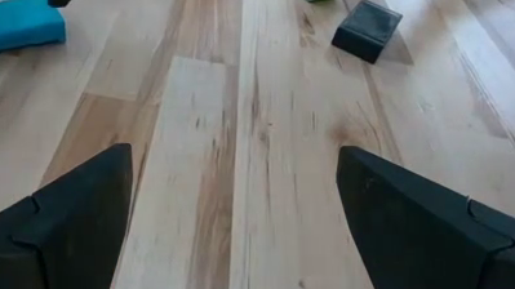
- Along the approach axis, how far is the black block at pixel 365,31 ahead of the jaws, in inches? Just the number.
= 8
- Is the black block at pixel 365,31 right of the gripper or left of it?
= right
